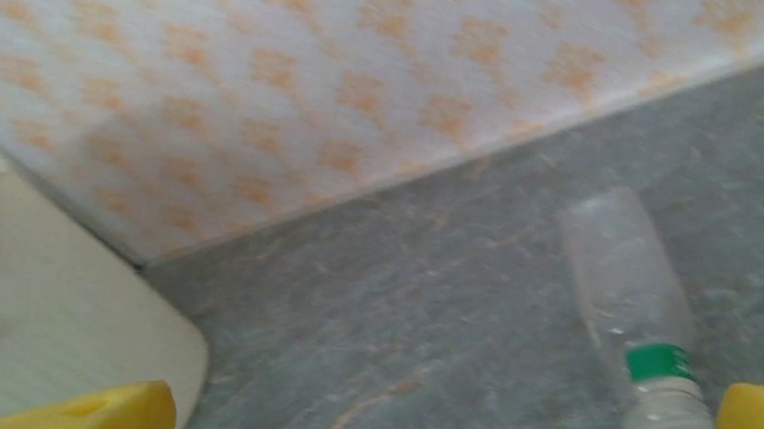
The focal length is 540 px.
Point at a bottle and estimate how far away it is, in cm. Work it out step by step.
Location: (631, 297)
Edge pixels: (596, 349), (689, 316)
Span in pixels = sqrt((689 - 596)^2 + (349 - 316)^2) = 99 px
True span ≈ 5.2 cm
Depth = focal length * true span / span in pixels = 540 * 5.2 / 99 = 28.4 cm
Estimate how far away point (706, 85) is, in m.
0.47
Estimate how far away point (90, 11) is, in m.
0.55
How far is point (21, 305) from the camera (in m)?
0.38
